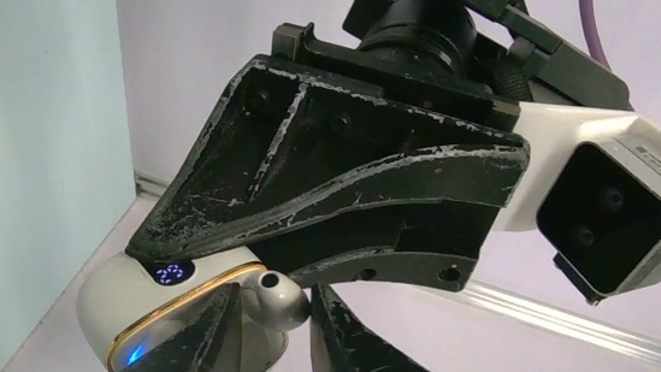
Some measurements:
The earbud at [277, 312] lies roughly 1.0 cm from the fingertips.
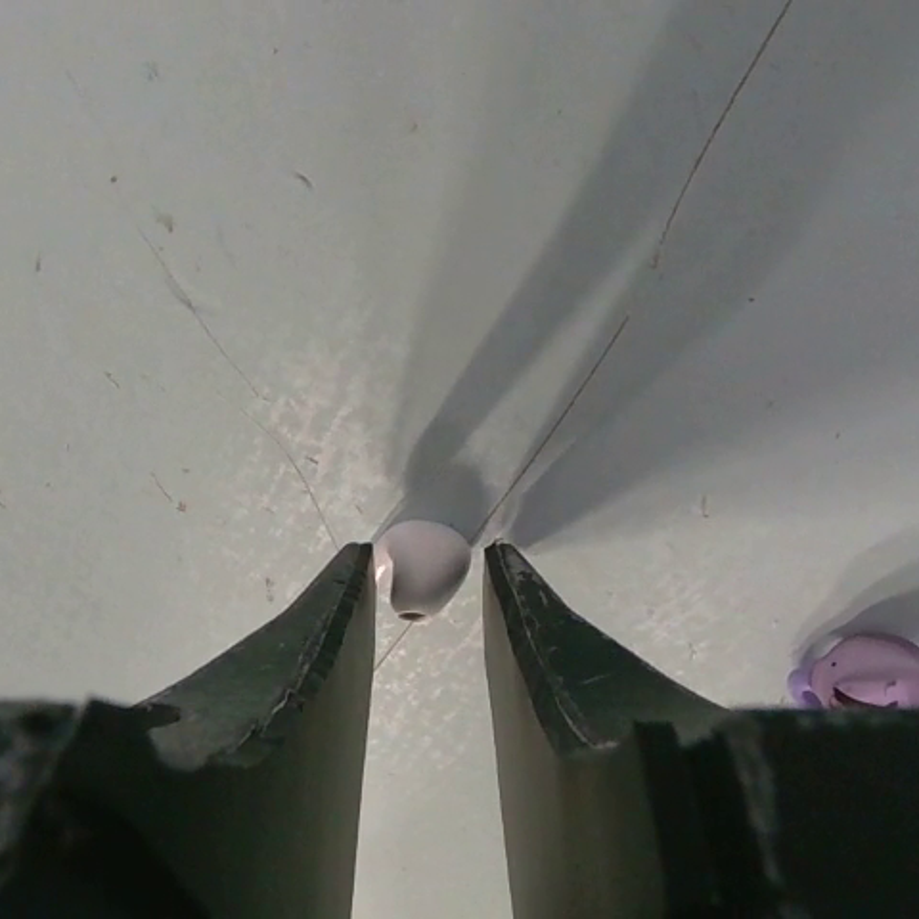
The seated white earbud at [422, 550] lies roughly 0.3 cm from the fingertips.
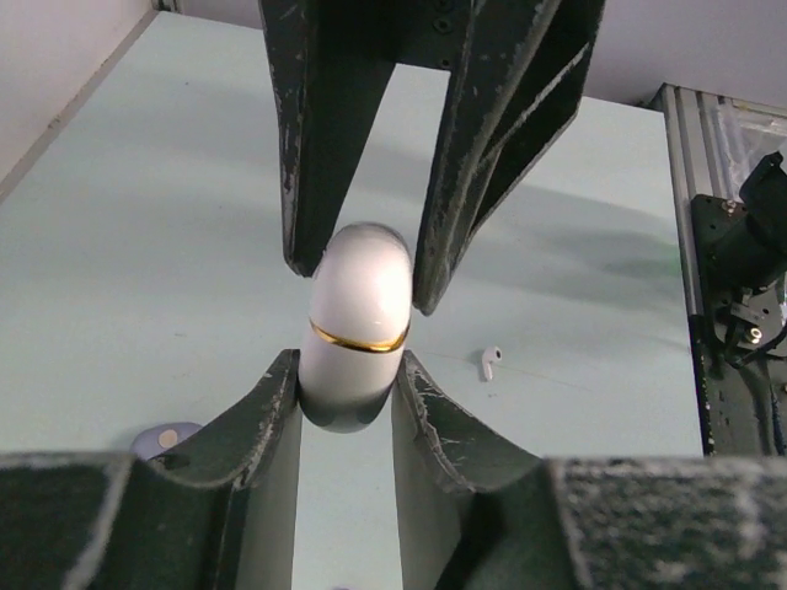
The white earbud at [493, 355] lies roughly 35.3 cm from the fingertips.
